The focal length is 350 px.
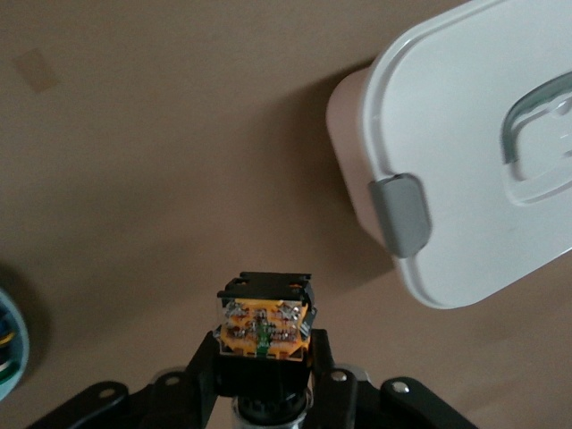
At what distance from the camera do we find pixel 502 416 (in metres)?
0.634

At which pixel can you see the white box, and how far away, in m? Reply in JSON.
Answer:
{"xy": [473, 152], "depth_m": 0.257}

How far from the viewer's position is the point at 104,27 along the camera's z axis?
29.5 cm

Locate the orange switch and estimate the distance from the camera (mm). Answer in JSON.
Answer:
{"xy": [265, 326], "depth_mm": 130}

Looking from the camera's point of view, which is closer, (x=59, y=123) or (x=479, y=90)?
(x=479, y=90)

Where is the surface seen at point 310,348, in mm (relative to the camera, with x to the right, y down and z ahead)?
(9, 54, 144)

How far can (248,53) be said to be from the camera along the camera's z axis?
1.095ft

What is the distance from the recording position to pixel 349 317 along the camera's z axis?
46.3cm

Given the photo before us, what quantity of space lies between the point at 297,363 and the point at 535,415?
0.784m

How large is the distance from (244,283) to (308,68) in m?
0.276

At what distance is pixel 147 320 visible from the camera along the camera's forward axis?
383 mm

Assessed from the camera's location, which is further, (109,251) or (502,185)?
(109,251)

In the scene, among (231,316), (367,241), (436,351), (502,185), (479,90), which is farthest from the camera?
(436,351)

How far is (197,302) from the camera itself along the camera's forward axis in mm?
395

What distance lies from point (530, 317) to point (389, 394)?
0.610 metres

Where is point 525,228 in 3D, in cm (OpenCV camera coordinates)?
(20.3, 0.9, 29.5)

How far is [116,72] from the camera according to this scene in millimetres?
307

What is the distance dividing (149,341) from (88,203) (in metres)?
0.170

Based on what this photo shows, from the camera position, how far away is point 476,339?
55.1 centimetres
